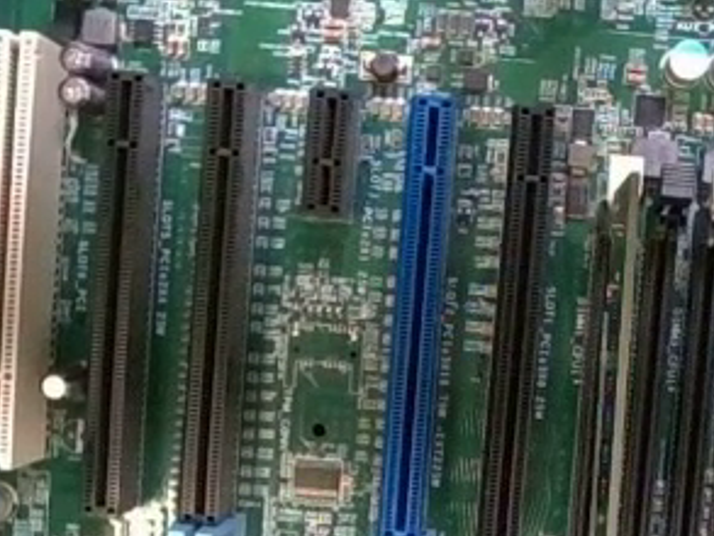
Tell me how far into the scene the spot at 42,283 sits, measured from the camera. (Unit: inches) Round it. about 8 in
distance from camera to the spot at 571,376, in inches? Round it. about 8 in
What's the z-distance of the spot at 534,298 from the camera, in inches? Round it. about 8 in
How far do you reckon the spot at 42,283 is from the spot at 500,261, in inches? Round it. about 4 in
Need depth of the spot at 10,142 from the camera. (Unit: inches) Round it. about 8 in
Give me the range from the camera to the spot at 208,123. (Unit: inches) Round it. about 8 in
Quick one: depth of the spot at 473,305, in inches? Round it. about 8 in
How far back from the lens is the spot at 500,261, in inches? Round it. about 8 in
